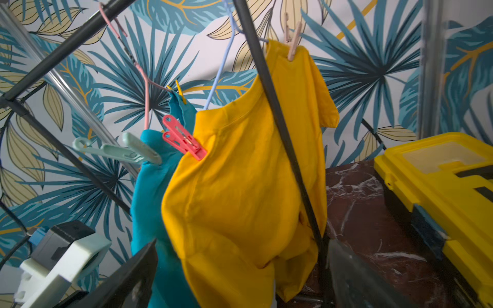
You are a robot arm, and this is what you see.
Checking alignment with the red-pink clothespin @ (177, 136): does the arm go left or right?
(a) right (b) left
(b) left
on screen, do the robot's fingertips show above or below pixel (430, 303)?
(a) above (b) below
(a) above
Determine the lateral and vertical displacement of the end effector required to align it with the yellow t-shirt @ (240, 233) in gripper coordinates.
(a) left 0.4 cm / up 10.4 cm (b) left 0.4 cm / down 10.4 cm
(b) left 0.4 cm / down 10.4 cm
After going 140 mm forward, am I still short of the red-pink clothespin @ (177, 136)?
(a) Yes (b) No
(b) No
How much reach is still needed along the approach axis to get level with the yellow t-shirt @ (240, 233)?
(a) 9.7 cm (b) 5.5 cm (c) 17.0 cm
(a) 9.7 cm
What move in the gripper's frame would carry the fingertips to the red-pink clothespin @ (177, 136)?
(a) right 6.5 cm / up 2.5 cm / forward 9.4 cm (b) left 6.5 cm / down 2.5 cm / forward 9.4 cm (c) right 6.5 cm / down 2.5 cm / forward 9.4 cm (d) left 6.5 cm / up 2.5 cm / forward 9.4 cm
(d) left 6.5 cm / up 2.5 cm / forward 9.4 cm
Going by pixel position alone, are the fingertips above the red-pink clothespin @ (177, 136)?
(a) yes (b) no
(b) no
